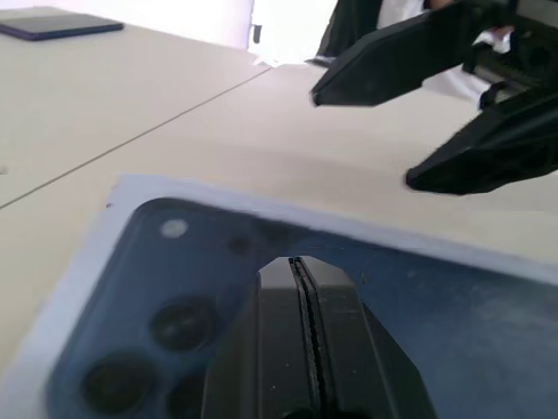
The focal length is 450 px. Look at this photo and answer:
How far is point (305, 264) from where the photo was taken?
0.09 meters

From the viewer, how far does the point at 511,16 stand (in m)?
0.17

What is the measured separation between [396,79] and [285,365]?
0.15m

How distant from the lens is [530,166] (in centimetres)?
15.0

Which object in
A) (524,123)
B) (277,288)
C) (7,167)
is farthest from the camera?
(7,167)

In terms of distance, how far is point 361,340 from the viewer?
0.07 metres

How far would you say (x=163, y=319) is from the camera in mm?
105

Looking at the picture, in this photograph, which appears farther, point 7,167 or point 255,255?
point 7,167

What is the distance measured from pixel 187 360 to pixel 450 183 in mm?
102

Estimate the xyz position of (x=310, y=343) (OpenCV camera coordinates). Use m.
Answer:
(0.005, 0.020, 0.065)

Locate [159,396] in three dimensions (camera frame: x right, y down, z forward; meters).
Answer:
(-0.030, 0.046, 0.107)

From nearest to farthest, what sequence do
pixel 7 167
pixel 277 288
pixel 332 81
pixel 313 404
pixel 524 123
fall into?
pixel 313 404 < pixel 277 288 < pixel 524 123 < pixel 332 81 < pixel 7 167

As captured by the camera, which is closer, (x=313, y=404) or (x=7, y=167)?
(x=313, y=404)

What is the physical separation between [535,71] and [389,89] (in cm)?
5.1

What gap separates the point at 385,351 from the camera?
68mm

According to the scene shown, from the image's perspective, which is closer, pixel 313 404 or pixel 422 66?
pixel 313 404

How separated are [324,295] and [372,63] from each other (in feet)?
0.42

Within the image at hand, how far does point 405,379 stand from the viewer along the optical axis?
65mm

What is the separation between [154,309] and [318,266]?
0.04 m

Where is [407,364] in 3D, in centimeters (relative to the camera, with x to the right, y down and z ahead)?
(2.0, 2.4, 6.8)

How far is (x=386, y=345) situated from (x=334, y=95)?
0.424 ft

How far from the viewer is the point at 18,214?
0.702 feet

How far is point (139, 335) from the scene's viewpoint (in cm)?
11.4
